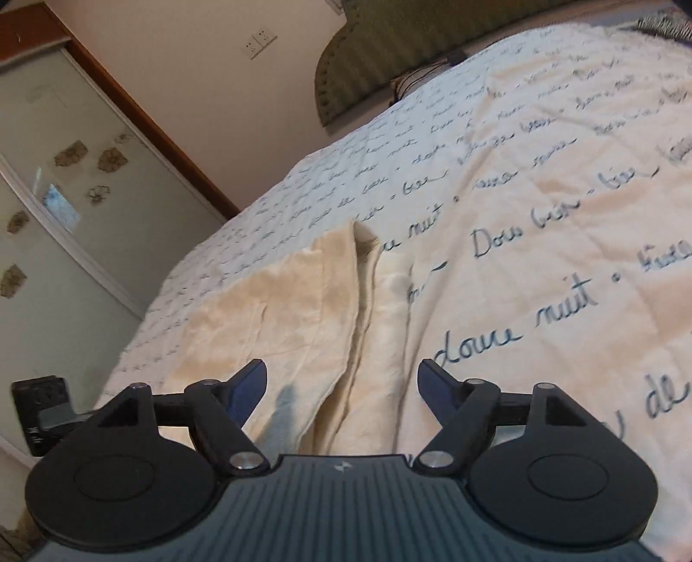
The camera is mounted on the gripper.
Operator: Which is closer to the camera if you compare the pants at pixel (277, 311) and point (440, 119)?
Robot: the pants at pixel (277, 311)
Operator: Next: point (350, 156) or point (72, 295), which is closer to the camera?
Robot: point (350, 156)
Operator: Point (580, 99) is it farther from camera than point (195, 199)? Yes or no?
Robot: no
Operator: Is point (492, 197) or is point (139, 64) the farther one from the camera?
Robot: point (139, 64)
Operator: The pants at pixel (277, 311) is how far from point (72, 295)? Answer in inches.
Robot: ~46.5 inches
